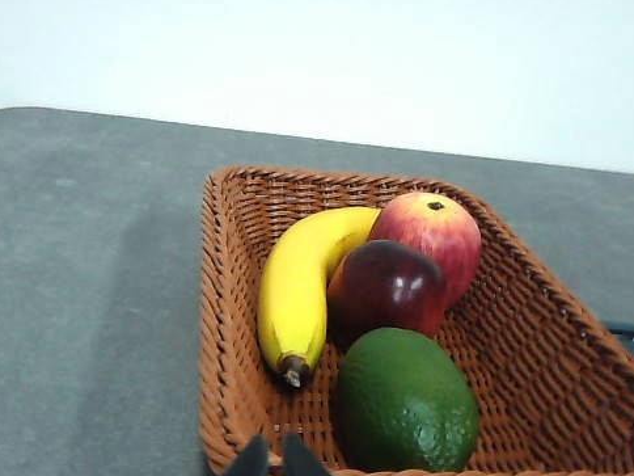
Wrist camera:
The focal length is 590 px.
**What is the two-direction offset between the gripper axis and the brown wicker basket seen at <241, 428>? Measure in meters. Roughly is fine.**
left by 0.01 metres; down by 0.04 metres

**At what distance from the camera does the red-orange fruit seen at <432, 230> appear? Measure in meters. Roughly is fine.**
0.33 metres

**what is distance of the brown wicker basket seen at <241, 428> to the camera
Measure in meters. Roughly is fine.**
0.21 metres

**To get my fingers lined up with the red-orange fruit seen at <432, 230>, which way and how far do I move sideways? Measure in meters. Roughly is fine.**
right by 0.09 metres

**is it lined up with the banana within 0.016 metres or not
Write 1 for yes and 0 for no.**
0

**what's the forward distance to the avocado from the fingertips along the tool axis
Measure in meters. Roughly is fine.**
0.11 metres

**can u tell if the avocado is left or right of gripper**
right

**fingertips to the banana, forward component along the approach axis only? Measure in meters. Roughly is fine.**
0.19 metres

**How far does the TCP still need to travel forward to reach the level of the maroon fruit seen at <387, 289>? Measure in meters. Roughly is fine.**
0.18 metres

